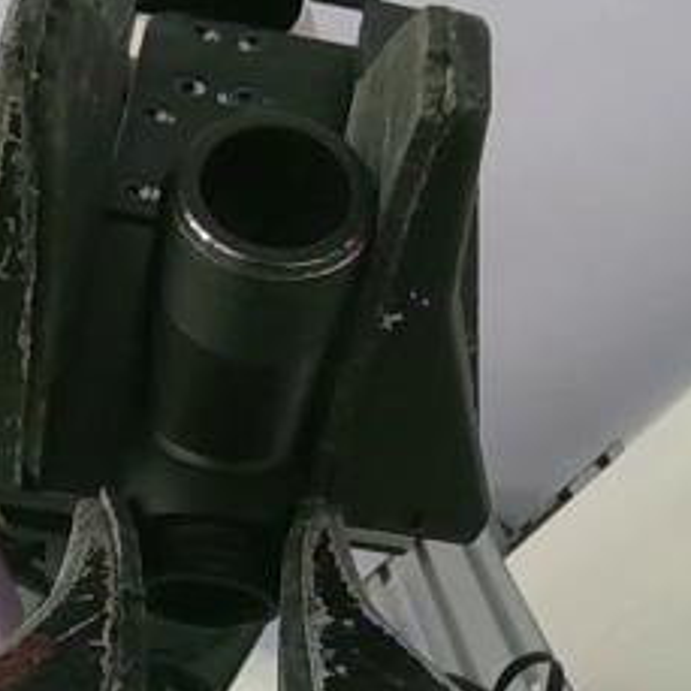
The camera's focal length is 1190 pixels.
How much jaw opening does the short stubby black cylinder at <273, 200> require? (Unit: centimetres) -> About 1.9 cm
